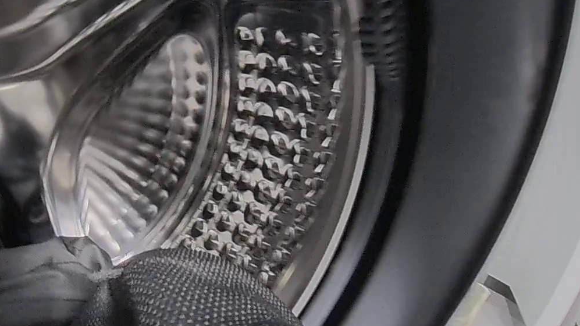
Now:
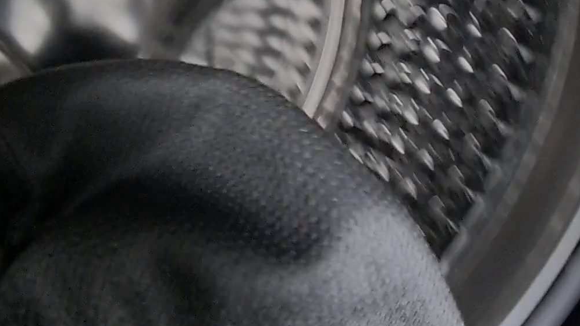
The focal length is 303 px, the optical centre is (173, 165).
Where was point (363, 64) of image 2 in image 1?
[232, 126]
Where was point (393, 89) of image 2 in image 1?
[253, 145]
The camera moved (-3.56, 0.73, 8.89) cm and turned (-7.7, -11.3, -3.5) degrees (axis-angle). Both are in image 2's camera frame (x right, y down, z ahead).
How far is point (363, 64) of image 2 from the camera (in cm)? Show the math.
Match in image 1: (232, 126)
Lens distortion: too large to triangulate
Depth ≈ 26.1 cm
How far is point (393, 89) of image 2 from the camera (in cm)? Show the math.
Match in image 1: (253, 145)
Lens distortion: too large to triangulate
Depth ≈ 23.3 cm
